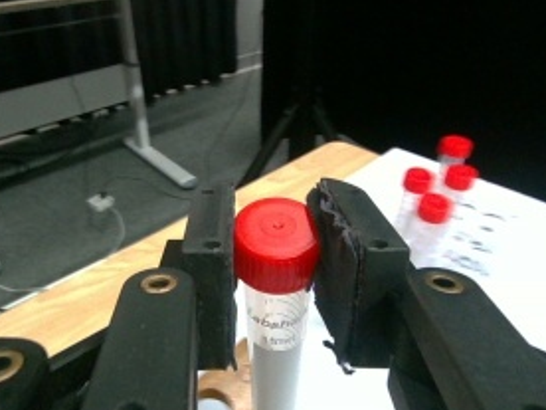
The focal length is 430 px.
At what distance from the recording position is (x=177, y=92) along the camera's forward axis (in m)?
2.389

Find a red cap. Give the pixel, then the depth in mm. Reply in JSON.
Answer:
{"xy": [275, 246], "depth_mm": 80}

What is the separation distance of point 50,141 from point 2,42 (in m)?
0.466

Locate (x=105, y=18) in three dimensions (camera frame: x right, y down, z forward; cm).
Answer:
(-75.0, -83.4, 185.6)

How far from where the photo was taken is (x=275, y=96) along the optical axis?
151.5cm

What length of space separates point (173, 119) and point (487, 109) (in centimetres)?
150.9

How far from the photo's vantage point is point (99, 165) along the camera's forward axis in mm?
1755

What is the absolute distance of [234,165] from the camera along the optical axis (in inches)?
69.88

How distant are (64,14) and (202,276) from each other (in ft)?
6.607

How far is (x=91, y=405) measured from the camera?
46 mm

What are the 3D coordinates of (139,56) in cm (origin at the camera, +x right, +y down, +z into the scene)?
(-67.8, -75.2, 211.7)

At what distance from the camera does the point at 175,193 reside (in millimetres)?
1604

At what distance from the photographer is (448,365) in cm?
5.7

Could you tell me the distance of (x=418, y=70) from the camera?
1.175 m

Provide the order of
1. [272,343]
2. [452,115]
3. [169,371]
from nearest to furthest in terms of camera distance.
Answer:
[169,371] < [272,343] < [452,115]

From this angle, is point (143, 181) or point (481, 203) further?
point (143, 181)

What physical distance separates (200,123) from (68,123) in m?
0.661

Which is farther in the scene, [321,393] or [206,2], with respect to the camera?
[206,2]
